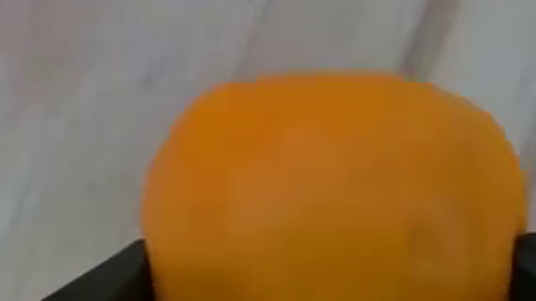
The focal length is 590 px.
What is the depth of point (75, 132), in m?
0.18
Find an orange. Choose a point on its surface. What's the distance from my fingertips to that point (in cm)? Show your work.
Where the fingertips would meet: pixel (316, 258), depth ≈ 11.0 cm
Orange: pixel (336, 258), depth ≈ 8.6 cm
Ahead = object depth - fingertip depth = 8.6 - 11.0 = -2.4 cm
Right of the fingertips ≈ 0.1 cm
Down from the fingertips ≈ -0.4 cm
Distance = √(ahead² + right² + down²) = √((-2.4)² + 0.1² + (-0.4)²) = 2.4 cm
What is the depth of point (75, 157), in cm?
17.9
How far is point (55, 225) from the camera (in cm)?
18.0
